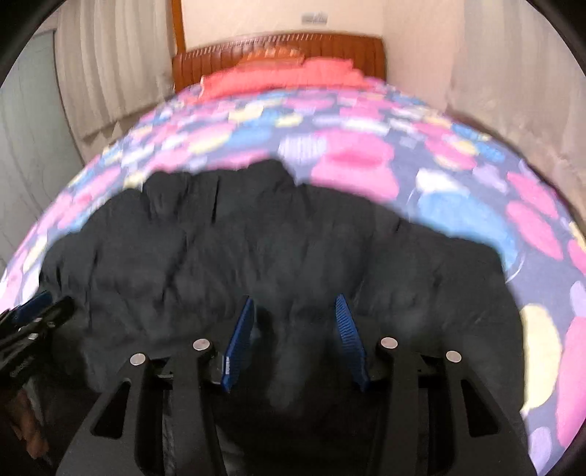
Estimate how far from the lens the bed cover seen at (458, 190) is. 254mm
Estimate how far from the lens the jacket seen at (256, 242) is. 181mm
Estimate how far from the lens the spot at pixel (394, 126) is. 438mm
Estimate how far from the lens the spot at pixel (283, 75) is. 862mm
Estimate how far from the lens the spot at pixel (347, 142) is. 357mm
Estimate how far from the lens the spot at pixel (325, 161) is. 309mm
